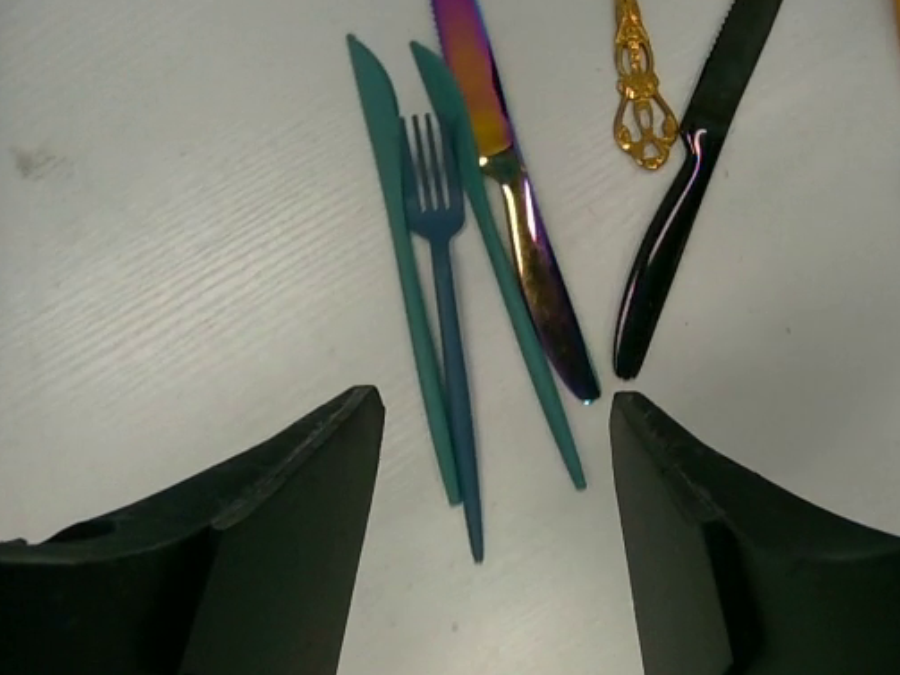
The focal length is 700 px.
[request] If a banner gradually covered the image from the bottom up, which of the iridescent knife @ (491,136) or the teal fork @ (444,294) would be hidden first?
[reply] the teal fork
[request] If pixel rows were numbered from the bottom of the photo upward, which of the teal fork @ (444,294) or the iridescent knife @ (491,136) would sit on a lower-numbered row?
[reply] the teal fork
